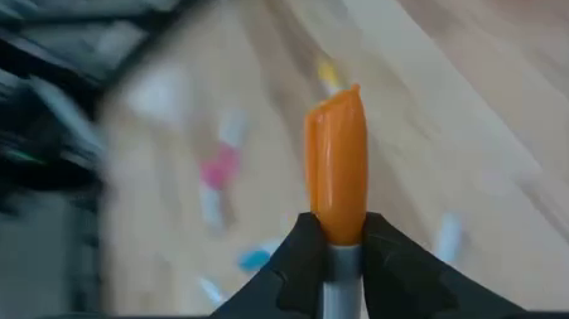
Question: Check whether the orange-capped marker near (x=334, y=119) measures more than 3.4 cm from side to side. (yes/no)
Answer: no

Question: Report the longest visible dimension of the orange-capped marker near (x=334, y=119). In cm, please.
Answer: 3.6

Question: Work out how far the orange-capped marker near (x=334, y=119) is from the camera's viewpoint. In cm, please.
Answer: 9.5

